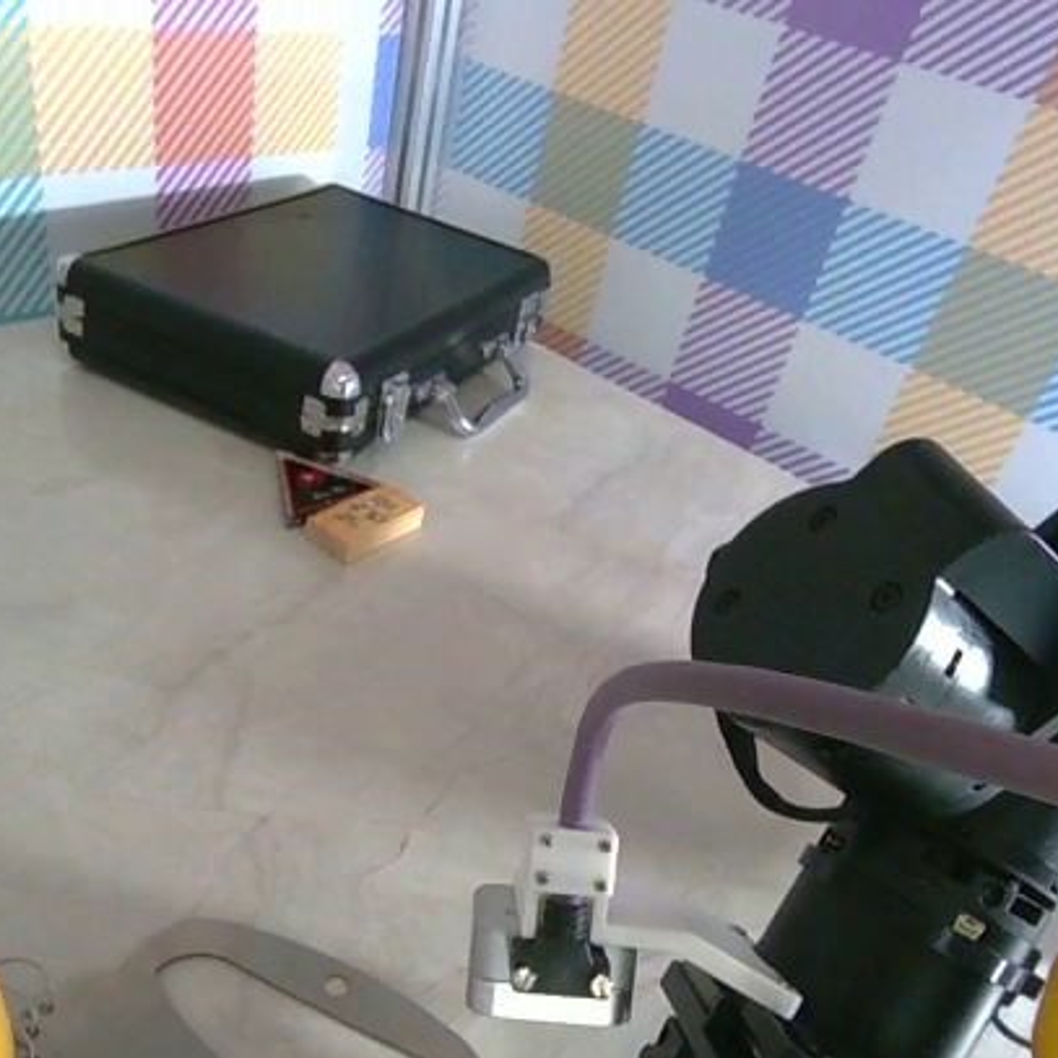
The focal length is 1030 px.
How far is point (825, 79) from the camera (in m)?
0.689
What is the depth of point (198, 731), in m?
0.413
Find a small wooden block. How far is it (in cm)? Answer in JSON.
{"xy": [383, 513], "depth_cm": 54.4}
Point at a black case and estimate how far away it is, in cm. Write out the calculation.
Pixel: (326, 313)
Edge pixels: (111, 247), (524, 391)
Size in pixels = sqrt((524 - 111)**2 + (391 - 247)**2) = 437 px
Real size ~ 27.7 cm
Depth = focal length * real size / size in pixels = 1030 * 27.7 / 437 = 65.3 cm
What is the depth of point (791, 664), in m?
0.203
